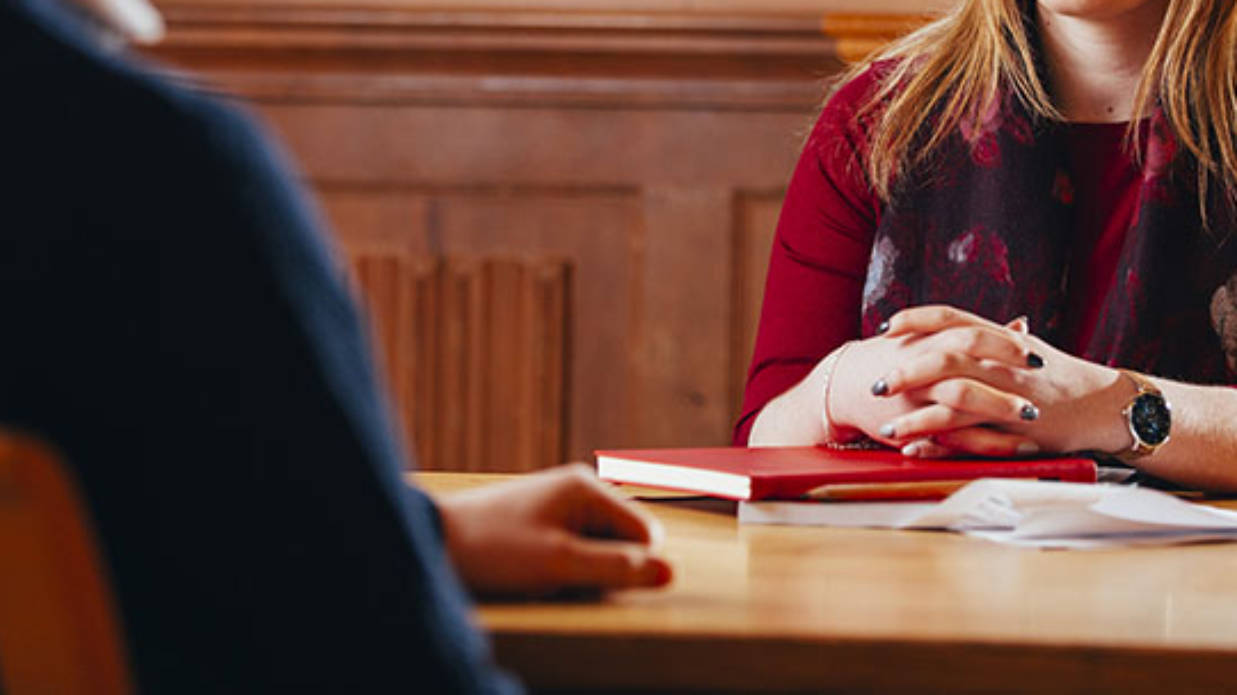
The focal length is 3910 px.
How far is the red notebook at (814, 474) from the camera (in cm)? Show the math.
Edges: (597, 471), (1097, 471)
Physical size: about 27.2 cm
Apparent size = 1097 - 597 = 500 px
Distance from the camera = focal length * physical size / apparent size = 3910 * 27.2 / 500 = 212.7 cm
